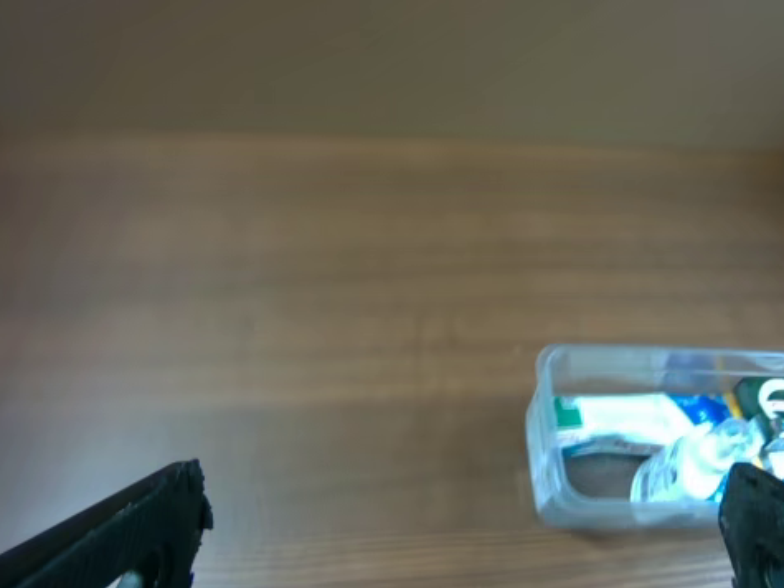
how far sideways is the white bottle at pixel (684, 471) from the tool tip It comes to 16.0 cm to the right.
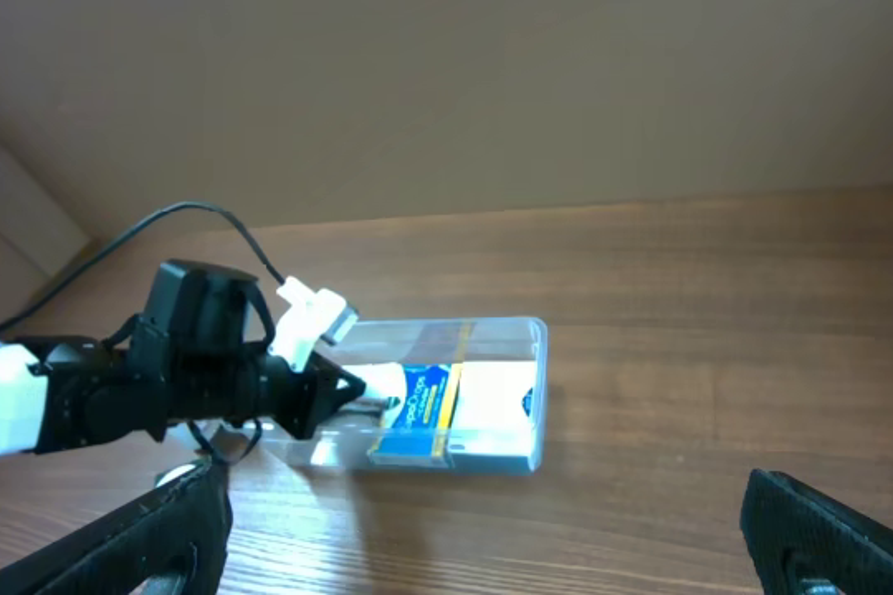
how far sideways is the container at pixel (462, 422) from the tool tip It comes to 3.9 cm to the left.
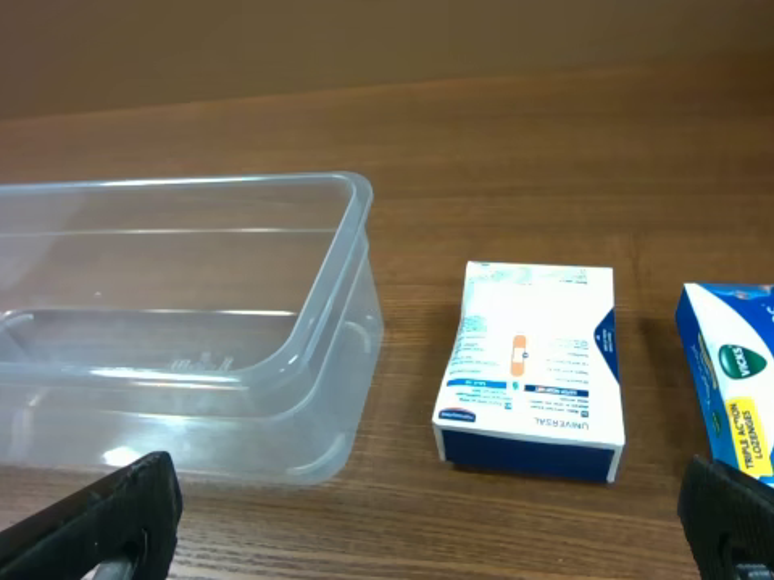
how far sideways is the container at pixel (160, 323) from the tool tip It comes to 19.1 cm to the left.
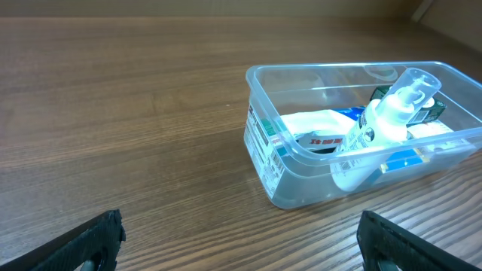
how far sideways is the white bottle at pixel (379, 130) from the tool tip It comes to 12.6 cm to the right.
